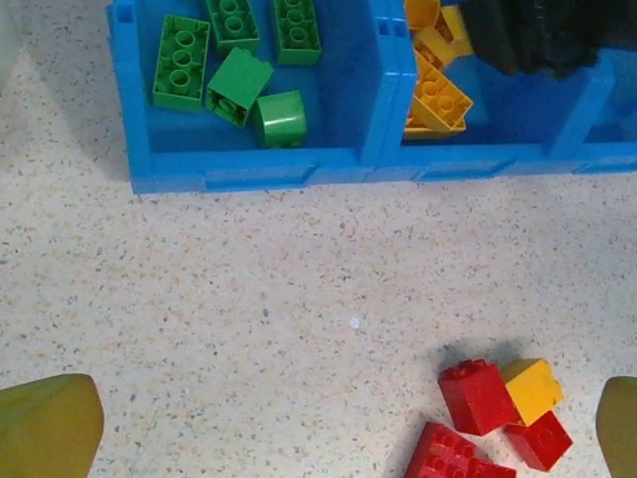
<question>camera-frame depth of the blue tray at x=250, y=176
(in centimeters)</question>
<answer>32 cm</answer>
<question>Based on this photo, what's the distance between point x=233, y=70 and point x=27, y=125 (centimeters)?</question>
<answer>14 cm</answer>
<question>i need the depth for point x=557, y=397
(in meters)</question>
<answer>0.35 m</answer>
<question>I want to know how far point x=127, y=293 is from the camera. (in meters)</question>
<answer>0.32 m</answer>
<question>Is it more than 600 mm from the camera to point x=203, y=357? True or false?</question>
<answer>False</answer>
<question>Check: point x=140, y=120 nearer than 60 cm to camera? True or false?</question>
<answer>True</answer>
